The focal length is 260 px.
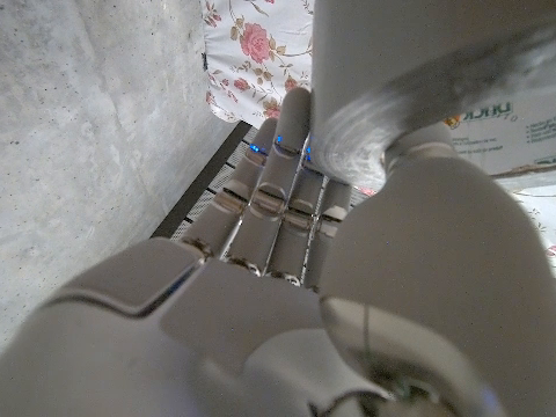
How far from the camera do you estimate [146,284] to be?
6.2 cm

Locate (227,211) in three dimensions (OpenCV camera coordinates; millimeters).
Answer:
(-21, 1, 106)

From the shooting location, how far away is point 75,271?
30.04 inches

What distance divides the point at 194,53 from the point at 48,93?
0.43 m

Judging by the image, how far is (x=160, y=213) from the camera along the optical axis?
1064mm

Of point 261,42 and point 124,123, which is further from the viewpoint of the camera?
point 124,123

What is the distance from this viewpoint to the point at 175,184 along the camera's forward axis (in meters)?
1.07

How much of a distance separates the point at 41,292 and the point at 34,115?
1.454ft

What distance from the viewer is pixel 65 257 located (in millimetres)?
703

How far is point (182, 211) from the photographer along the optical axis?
3.786 feet

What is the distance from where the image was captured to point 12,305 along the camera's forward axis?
61.4 centimetres

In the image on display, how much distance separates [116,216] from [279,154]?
2.833 feet

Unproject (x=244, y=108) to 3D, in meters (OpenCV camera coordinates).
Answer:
(-0.088, -0.249, 0.701)

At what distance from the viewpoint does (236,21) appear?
552 mm

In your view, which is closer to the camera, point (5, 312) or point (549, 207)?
point (549, 207)

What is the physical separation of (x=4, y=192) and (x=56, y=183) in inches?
3.74
